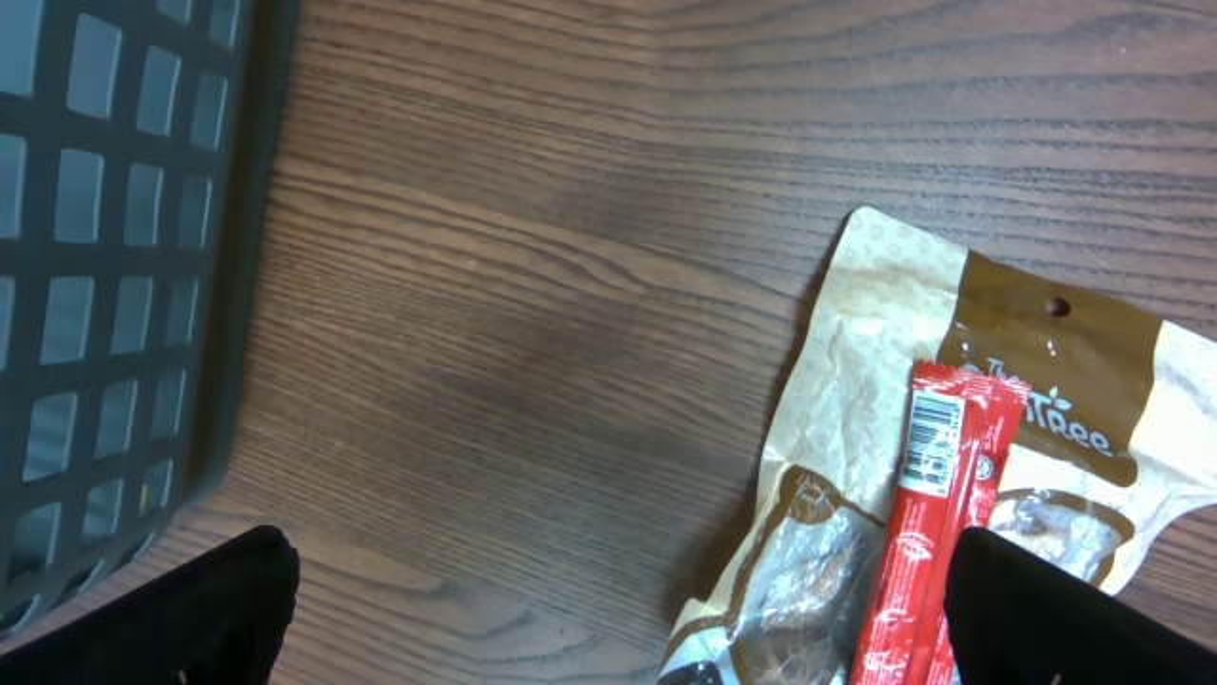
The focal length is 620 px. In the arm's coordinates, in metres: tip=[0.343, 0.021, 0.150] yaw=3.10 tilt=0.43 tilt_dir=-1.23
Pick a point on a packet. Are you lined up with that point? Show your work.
Packet: at (1109, 467)
Going straight down, the gripper lands at: (672, 406)
Offset right in the picture ≈ 0.148 m
Offset up in the picture ≈ -0.011 m
Picture right, in the arm's axes = (cos(yaw), sin(yaw)) = (cos(3.10), sin(3.10)) = (-0.999, 0.042)
Picture up, in the arm's axes = (-sin(yaw), cos(yaw)) = (-0.042, -0.999)
Move = offset right · picture right + offset up · picture up = 0.148 · (-0.999, 0.042) + (-0.011) · (-0.042, -0.999) = (-0.147, 0.017) m
Target = tip + move = (0.343, 0.021) + (-0.147, 0.017) = (0.196, 0.038) m
Distance to move = √((-0.147)² + 0.017²) = 0.148 m
Lined up (within 0.02 m)? 0.148 ≥ 0.02, so no
